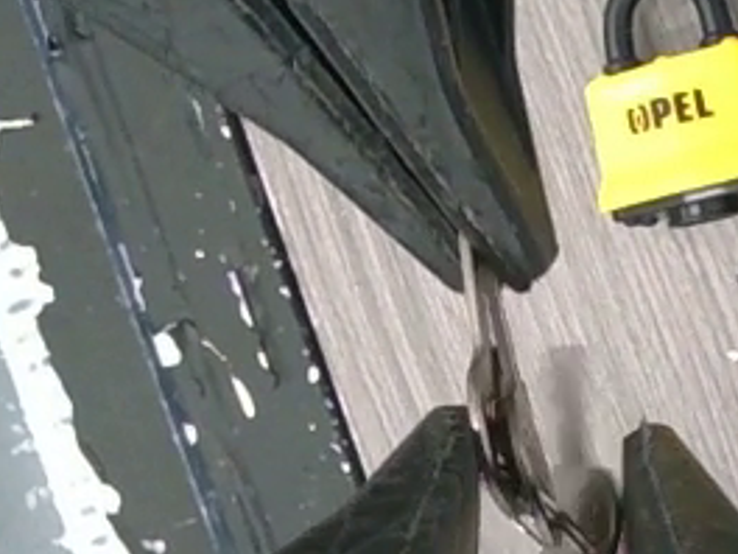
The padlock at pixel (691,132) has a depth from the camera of 11.3 inches.
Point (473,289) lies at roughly 6.0 inches from the camera.
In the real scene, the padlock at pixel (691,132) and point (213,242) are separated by 6.9 inches, point to point.
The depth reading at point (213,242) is 16.0 inches.
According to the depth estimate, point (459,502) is 5.3 inches from the camera.
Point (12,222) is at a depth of 17.7 inches.
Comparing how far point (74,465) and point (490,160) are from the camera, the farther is point (74,465).
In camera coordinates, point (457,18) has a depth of 5.3 inches.
